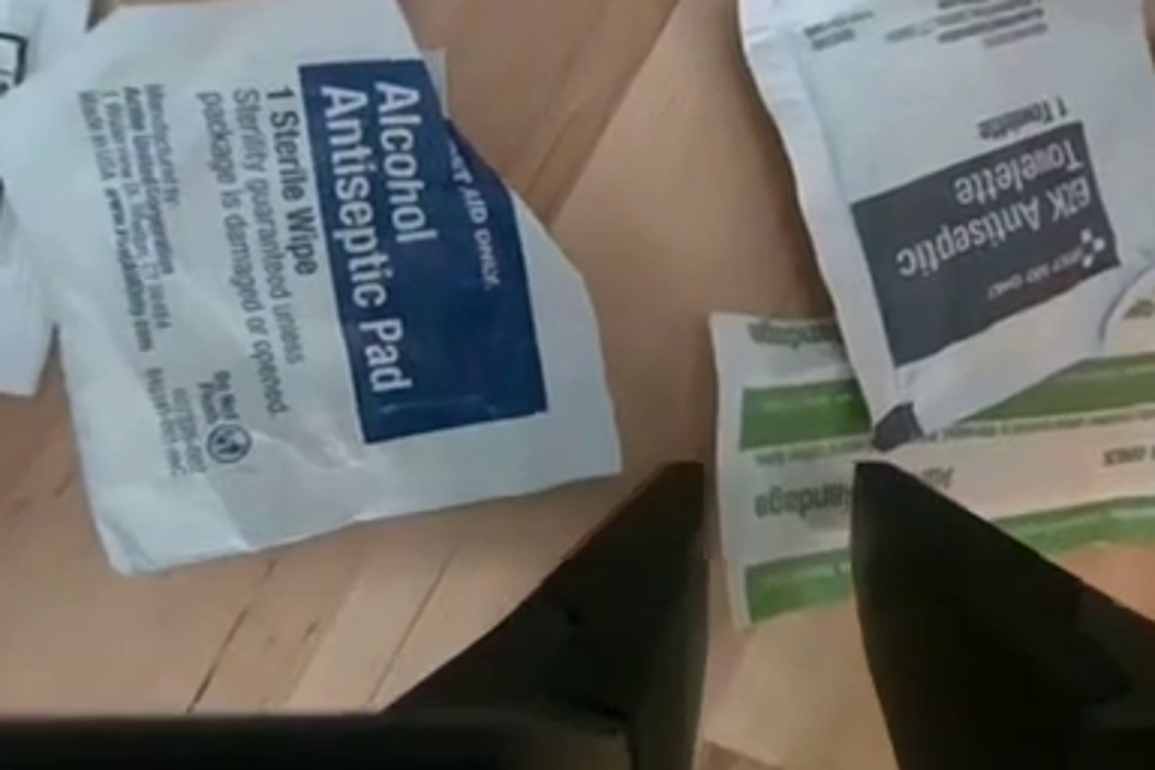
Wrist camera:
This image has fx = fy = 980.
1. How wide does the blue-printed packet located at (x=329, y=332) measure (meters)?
0.042 meters.
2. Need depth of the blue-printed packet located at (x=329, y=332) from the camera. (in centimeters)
9.0 centimeters.
